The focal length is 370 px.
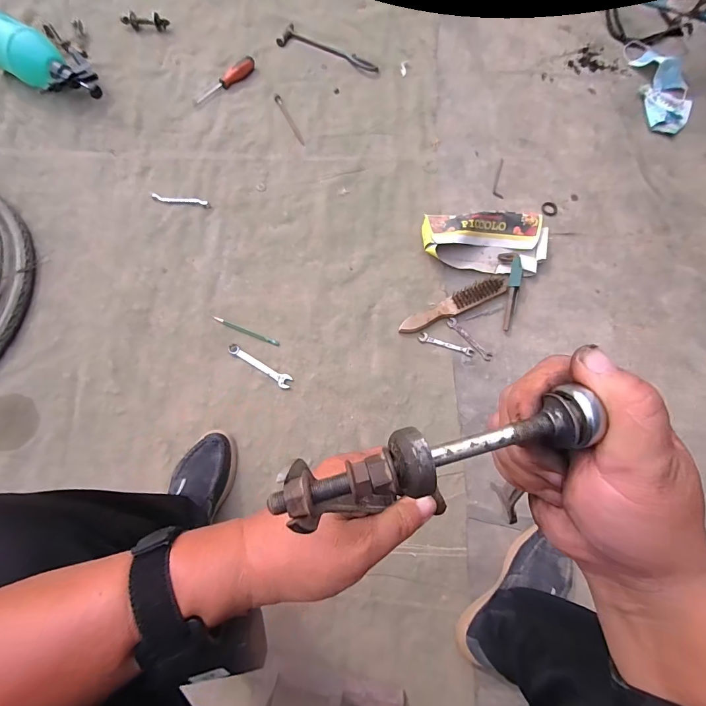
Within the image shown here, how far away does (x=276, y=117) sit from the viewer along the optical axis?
0.94m

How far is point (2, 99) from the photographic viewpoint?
0.91 m

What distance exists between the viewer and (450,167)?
928 millimetres

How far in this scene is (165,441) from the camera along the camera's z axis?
2.477 feet

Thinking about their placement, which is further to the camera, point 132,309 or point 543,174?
point 543,174

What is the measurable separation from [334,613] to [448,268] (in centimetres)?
71.7

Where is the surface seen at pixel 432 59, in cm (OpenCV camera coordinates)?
(21.4, -78.8, 100.4)

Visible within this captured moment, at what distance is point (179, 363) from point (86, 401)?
0.633 feet

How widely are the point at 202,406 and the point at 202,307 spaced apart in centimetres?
21.3

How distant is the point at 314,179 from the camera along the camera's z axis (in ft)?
2.99

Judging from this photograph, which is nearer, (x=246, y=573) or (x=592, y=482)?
(x=592, y=482)

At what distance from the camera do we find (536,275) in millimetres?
843

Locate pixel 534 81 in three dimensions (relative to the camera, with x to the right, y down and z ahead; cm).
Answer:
(48.2, -72.2, 99.4)

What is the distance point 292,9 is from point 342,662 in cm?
151.2

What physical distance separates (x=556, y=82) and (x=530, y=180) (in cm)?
32.1

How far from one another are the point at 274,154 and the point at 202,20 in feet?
1.53

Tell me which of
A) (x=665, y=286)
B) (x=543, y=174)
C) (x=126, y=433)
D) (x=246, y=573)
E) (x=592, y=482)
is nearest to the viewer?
(x=592, y=482)

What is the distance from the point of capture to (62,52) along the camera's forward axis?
928 mm

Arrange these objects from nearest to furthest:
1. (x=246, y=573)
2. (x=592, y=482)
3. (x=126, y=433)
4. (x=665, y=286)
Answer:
(x=592, y=482), (x=246, y=573), (x=126, y=433), (x=665, y=286)

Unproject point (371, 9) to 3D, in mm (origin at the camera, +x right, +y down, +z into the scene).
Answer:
(51, -956, 1040)

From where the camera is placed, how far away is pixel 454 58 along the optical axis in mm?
1008

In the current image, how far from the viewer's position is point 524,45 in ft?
3.30

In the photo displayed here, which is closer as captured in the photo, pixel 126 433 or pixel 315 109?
pixel 126 433
